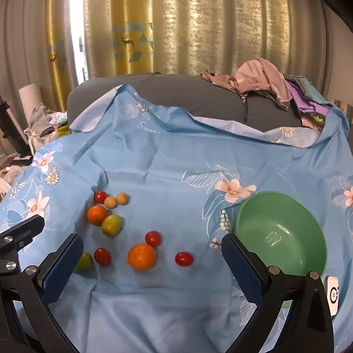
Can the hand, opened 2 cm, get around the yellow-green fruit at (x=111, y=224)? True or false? False
